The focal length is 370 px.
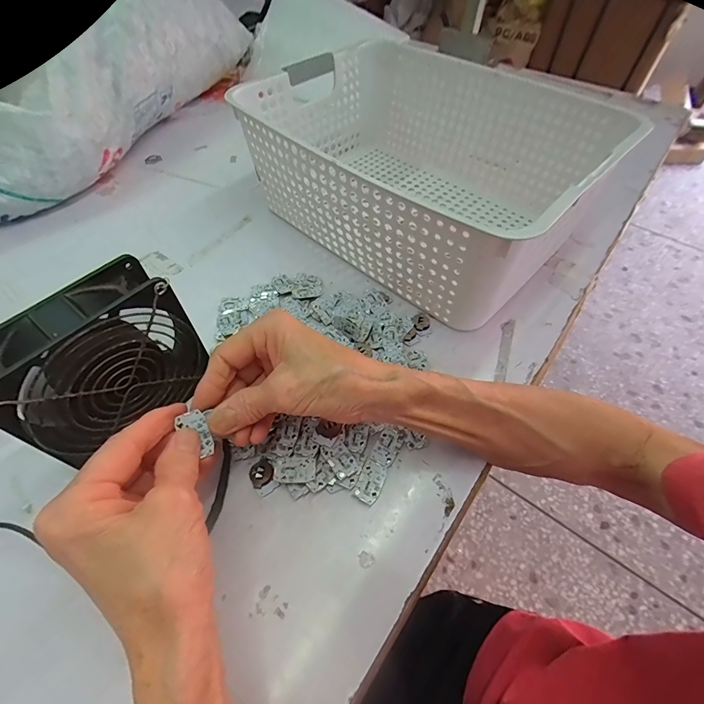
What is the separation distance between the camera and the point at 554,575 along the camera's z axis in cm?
92.7

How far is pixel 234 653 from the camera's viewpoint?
0.216 m

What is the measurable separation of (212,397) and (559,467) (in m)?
0.249

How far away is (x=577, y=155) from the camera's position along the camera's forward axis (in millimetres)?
397

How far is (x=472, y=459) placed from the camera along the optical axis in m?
0.282

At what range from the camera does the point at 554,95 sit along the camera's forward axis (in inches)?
15.27

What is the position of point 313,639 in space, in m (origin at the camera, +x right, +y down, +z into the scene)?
(-0.023, 0.174, 0.222)

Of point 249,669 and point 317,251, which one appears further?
point 317,251

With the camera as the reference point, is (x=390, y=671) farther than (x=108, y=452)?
Yes

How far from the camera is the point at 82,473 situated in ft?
0.587

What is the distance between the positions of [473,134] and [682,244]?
189.1cm

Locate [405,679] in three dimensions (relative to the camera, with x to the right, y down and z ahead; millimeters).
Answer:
(61, 368, 413)

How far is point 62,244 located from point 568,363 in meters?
1.428

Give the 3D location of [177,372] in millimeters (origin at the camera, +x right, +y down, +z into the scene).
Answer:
(-136, 16, 286)

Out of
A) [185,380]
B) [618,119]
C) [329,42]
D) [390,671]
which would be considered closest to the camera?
[185,380]

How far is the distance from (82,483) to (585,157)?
0.513 meters

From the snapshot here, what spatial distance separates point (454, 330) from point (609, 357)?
128.9cm

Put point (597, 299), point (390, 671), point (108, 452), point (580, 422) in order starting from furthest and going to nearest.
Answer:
1. point (597, 299)
2. point (390, 671)
3. point (580, 422)
4. point (108, 452)

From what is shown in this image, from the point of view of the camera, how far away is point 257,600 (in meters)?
0.231

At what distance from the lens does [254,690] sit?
207 mm

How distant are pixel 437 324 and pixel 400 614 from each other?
237 millimetres

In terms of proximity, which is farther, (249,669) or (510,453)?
(510,453)

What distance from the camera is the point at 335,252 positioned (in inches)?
16.19
